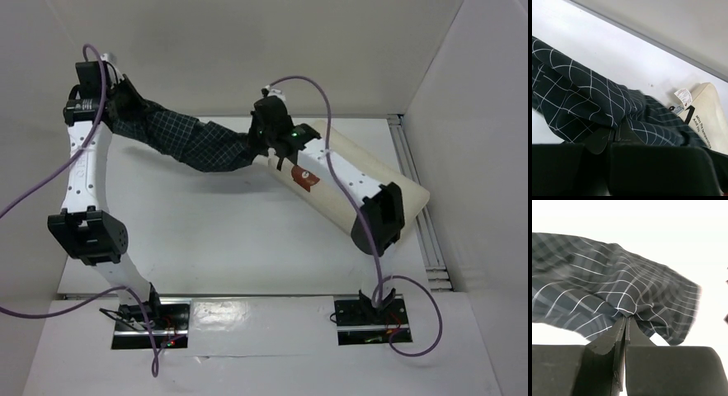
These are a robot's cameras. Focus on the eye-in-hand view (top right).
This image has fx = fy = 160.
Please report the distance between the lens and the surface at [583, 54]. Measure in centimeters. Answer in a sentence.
Its depth is about 44.1 cm.
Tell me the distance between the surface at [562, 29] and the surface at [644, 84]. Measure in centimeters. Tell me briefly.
Approximately 29.8 cm.
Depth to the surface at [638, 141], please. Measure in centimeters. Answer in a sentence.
That's 8.3 cm.
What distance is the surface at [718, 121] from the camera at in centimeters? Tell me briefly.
Roughly 62.4 cm from the viewpoint.
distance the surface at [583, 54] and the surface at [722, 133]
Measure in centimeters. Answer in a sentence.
They're about 59.0 cm apart.
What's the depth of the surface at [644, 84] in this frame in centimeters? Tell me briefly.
Close to 55.3 cm.
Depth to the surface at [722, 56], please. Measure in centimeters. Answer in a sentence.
The camera is 60.8 cm from the surface at [722, 56].
